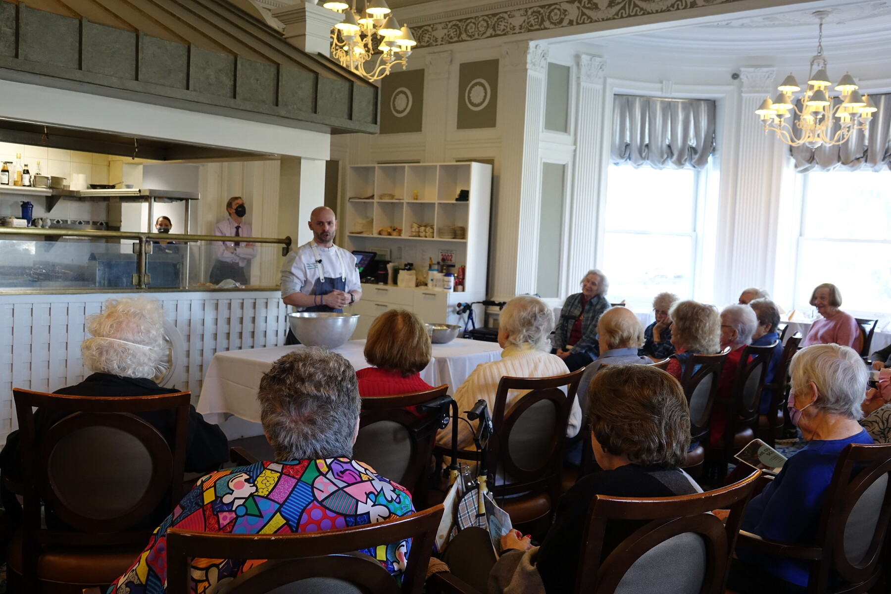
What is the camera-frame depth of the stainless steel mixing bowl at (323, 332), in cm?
367.9
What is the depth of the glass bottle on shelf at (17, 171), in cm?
711.7
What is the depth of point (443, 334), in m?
4.238
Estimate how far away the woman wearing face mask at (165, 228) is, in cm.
446.1
